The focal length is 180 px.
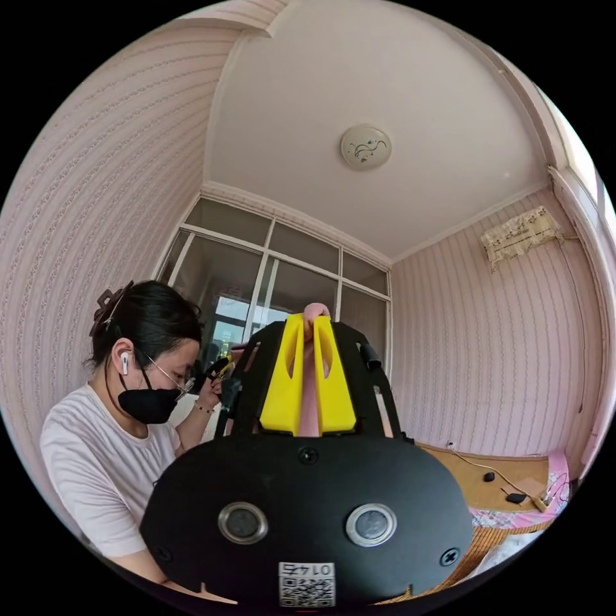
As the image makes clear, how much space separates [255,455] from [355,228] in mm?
2204

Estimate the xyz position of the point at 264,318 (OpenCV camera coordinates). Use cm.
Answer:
(-41.3, 5.0, 160.6)

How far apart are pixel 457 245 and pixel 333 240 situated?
4.694 ft

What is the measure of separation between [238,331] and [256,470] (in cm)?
158.5

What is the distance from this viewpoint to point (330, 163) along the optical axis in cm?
122.0

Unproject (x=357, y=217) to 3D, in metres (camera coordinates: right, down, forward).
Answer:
(0.512, -1.039, 1.753)

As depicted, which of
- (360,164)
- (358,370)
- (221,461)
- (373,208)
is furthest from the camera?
(373,208)

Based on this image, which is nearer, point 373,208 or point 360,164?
point 360,164

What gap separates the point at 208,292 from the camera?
144.7cm

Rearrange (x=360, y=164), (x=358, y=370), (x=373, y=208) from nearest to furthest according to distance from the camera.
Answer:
(x=358, y=370) → (x=360, y=164) → (x=373, y=208)

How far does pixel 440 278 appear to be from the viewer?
1645mm

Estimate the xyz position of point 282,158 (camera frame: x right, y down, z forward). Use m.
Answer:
(-0.244, -1.344, 1.218)

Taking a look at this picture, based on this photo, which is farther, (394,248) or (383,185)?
(394,248)

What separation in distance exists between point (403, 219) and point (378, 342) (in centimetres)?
144.8

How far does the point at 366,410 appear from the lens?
6.1 cm

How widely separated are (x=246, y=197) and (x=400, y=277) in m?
2.080

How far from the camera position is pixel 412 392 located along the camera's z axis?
1643 mm

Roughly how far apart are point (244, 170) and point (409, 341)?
2498 millimetres

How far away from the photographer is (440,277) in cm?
164.6

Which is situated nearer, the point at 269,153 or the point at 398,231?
the point at 269,153

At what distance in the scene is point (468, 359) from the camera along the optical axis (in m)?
1.224

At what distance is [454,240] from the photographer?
1.519 m

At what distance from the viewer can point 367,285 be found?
7.079 ft
